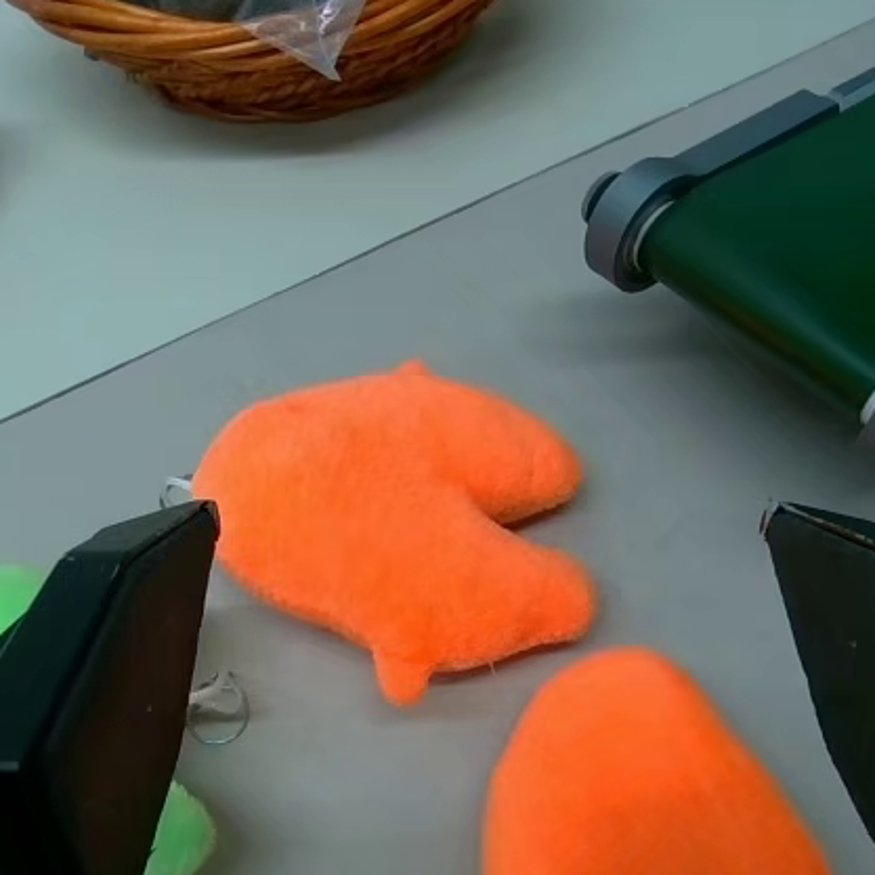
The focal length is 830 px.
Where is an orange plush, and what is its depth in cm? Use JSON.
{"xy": [649, 813], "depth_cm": 16.2}
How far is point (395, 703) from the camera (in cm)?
21.4
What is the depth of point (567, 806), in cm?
16.4
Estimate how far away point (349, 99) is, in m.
0.396
